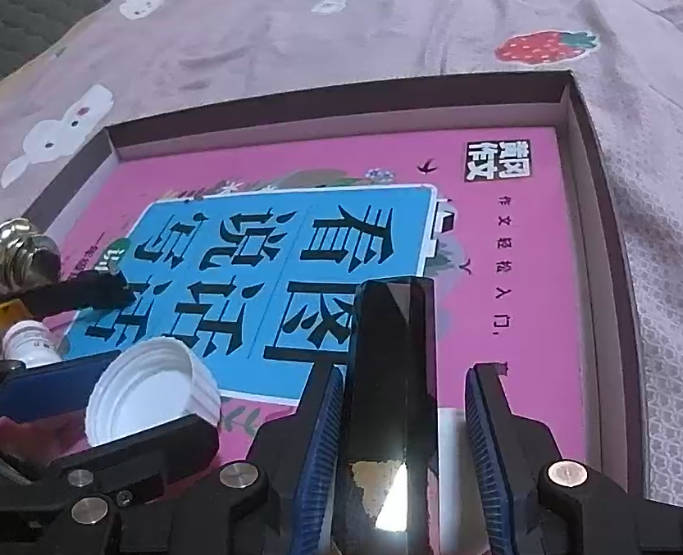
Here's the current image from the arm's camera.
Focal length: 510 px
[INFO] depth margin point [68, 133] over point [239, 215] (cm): 16.1
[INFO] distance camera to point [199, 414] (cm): 15.2
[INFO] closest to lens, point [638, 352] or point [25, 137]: point [638, 352]
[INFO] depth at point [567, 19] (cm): 32.6
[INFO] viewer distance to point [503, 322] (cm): 16.3
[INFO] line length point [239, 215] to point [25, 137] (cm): 34.3
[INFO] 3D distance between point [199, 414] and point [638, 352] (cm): 12.8
